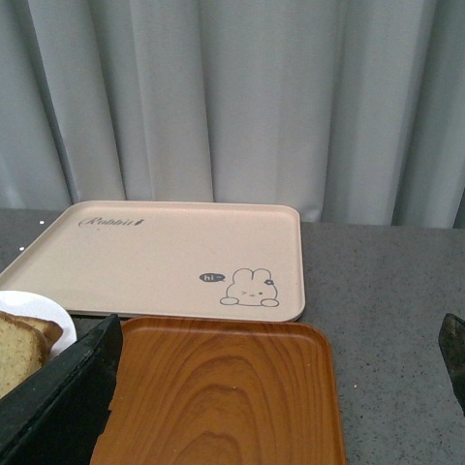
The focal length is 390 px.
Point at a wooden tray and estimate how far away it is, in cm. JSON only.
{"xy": [239, 392], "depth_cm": 34.8}
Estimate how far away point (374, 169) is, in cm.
58.5
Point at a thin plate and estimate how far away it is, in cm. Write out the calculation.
Position in the image: (126, 259)
Endpoints: (20, 255), (301, 264)
Size in the image = sqrt((301 - 20)^2 + (264 - 255)^2) = 281 px
True size: about 38.4 cm
Depth = focal length * true size / size in the image = 390 * 38.4 / 281 = 53.3 cm
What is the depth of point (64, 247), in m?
0.555
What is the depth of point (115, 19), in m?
0.506
